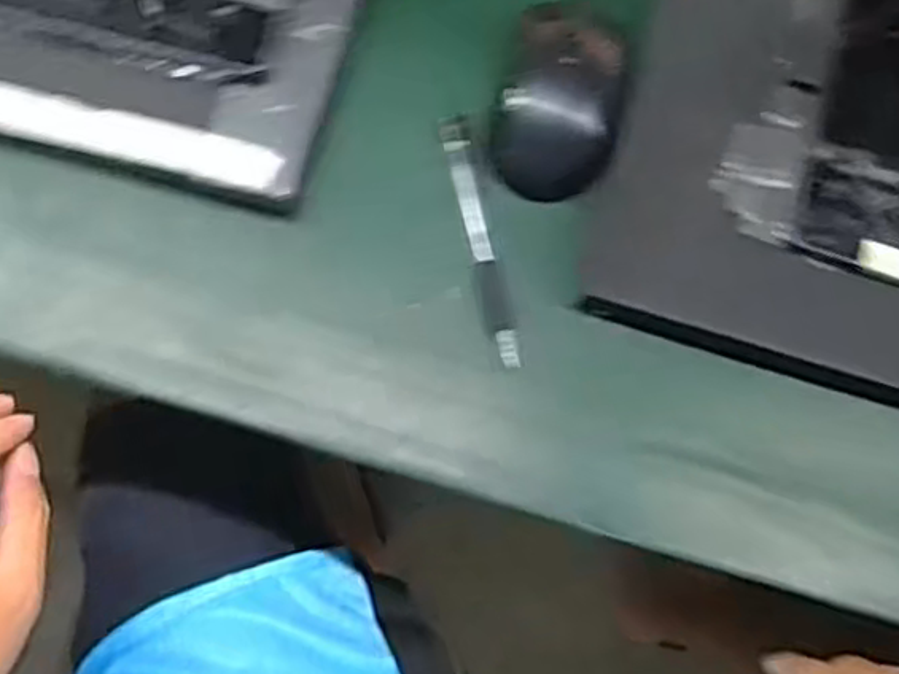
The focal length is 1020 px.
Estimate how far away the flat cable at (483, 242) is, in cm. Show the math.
Opposite edges: (451, 121), (510, 370)
Physical span ≈ 13.2 cm
Apparent span = sqrt((510 - 451)^2 + (370 - 121)^2) = 256 px
Distance from the camera = focal length * physical span / apparent span = 1020 * 13.2 / 256 = 52.6 cm
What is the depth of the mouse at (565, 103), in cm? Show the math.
Opposite edges: (585, 10), (531, 202)
Physical span ≈ 10.4 cm
Apparent span = sqrt((585 - 531)^2 + (202 - 10)^2) = 199 px
Distance from the camera = focal length * physical span / apparent span = 1020 * 10.4 / 199 = 53.3 cm
